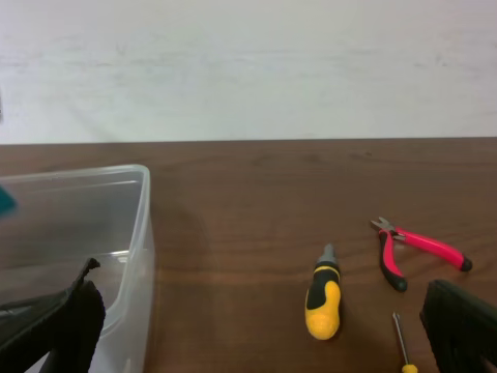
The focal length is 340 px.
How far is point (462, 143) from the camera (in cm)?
59.2
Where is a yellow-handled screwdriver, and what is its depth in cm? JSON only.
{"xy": [323, 293], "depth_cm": 27.3}
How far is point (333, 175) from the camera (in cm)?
50.0
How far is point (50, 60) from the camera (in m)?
0.531
